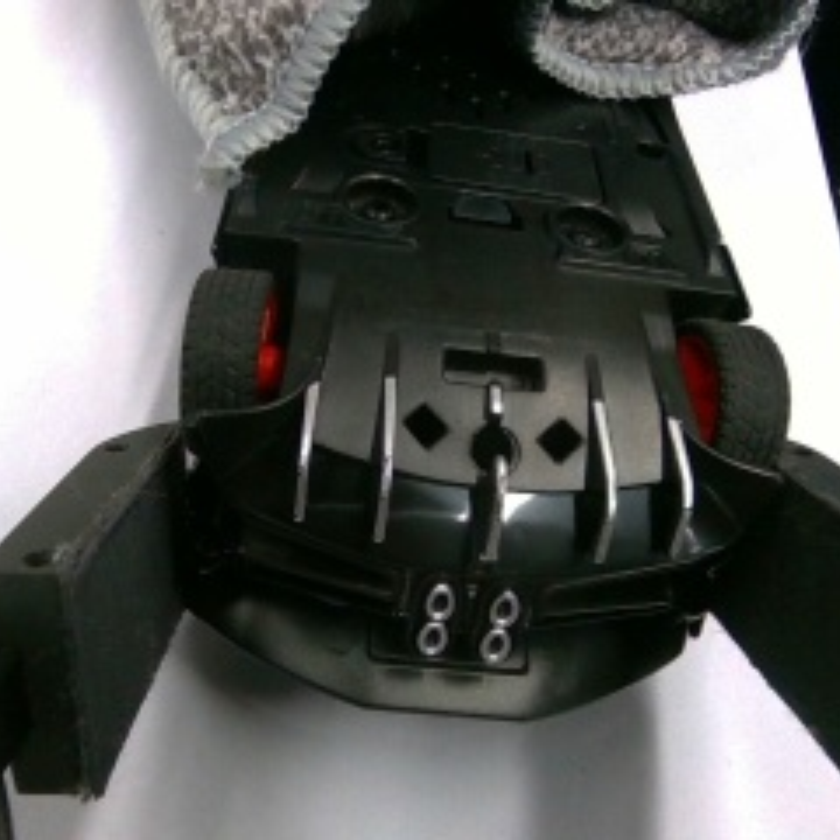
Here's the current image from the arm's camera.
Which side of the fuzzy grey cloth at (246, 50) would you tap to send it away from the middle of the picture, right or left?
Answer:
right
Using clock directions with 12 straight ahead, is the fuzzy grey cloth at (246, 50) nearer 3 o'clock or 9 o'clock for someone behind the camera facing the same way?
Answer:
9 o'clock
